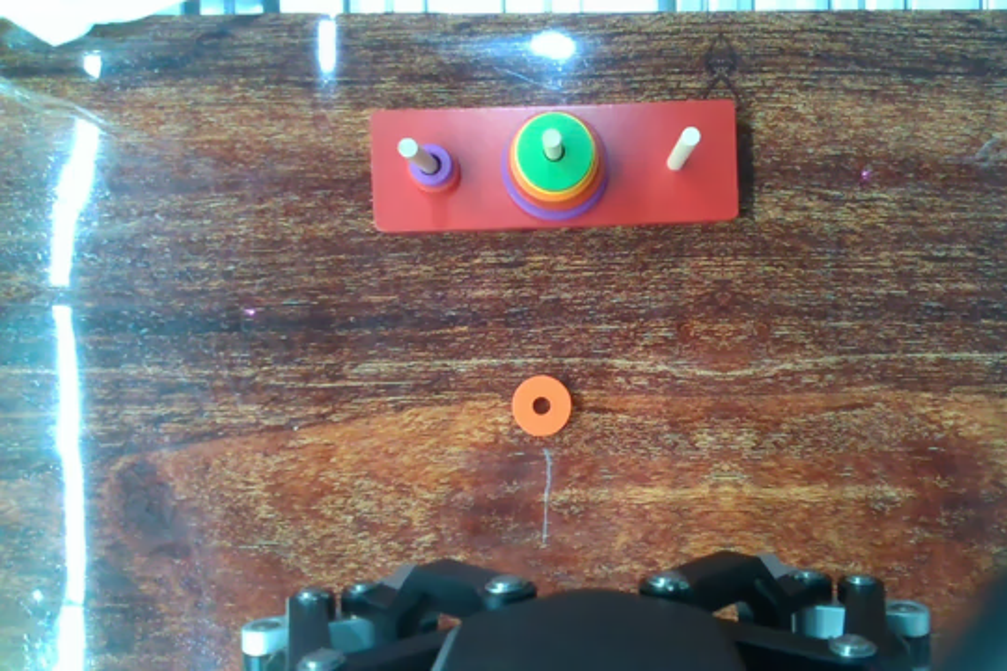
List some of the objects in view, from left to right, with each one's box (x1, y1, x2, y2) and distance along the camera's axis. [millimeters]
red wooden peg board: [371, 101, 738, 233]; 404 mm
purple ring: [408, 144, 455, 188]; 387 mm
orange ring: [509, 153, 602, 203]; 378 mm
orange ring: [513, 375, 572, 436]; 408 mm
green ring: [515, 112, 595, 192]; 371 mm

